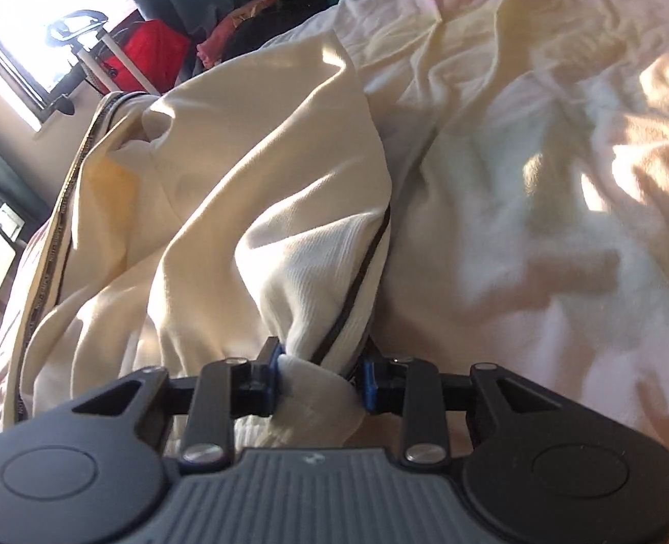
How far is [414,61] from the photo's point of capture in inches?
13.86

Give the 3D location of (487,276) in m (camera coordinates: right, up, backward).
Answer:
(0.076, -0.003, -0.180)

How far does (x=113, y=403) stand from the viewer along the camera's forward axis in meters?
0.073

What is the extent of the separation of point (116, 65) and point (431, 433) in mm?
1480

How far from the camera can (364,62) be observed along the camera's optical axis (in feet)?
1.311

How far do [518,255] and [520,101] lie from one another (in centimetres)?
14.3

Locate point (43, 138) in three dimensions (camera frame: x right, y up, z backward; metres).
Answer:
(-1.441, 0.648, -1.399)

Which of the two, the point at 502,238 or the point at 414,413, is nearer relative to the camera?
the point at 414,413

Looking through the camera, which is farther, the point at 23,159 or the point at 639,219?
the point at 23,159

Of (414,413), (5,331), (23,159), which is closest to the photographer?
(414,413)

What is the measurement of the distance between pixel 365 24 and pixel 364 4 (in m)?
0.088

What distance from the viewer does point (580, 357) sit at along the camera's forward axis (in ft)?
0.449

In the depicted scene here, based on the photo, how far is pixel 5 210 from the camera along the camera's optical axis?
1352 mm

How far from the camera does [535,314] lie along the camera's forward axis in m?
0.159

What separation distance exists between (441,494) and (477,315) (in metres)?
0.136

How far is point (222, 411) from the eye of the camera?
72 mm

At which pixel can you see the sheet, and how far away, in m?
(539,192), 0.190 m

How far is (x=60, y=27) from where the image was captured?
77.0 cm
